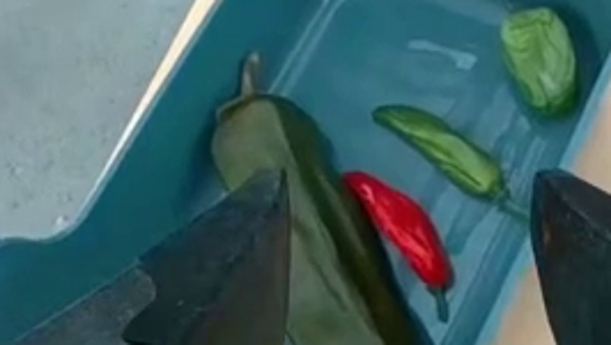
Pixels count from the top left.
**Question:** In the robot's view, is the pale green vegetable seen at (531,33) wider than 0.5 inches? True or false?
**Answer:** True

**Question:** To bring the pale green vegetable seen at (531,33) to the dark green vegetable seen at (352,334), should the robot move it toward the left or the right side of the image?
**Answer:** left

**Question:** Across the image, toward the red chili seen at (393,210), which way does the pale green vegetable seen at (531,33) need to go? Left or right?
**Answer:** left

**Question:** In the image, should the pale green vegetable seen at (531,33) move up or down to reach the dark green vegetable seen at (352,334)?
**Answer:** down

